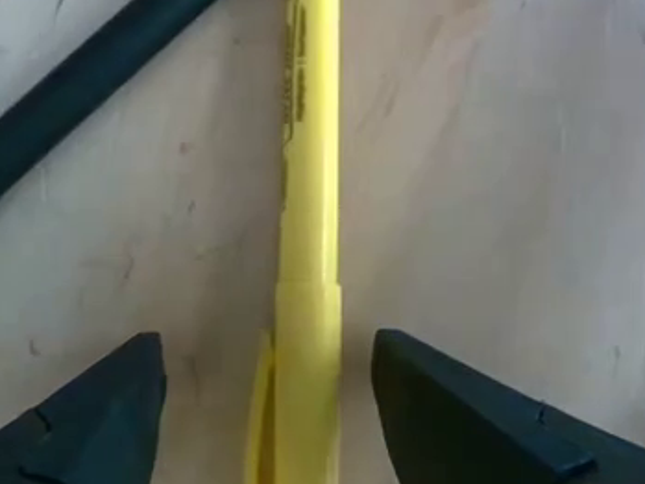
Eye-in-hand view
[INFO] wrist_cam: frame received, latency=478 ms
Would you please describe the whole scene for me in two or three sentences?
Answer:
A yellow pen or highlighter with a clip on its cap lies upright in the view on a pale, slightly marked surface. Two dark gripper jaws reach in from the bottom corners, one on either side of it. A dark, rod-like object crosses the top left corner.
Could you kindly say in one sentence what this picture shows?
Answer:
The picture shows a yellow capped pen or highlighter on a pale surface, between two dark gripper jaws.
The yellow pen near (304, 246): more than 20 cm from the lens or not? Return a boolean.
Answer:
false
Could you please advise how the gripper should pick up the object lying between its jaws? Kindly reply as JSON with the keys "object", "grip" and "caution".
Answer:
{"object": "yellow capped pen or highlighter", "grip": "close the jaws gently on both sides of the barrel, across its narrow width", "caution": "avoid pulling on the clip or the cap, as the cap may come off"}
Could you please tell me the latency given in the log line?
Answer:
The latency in the log line is 478 ms.
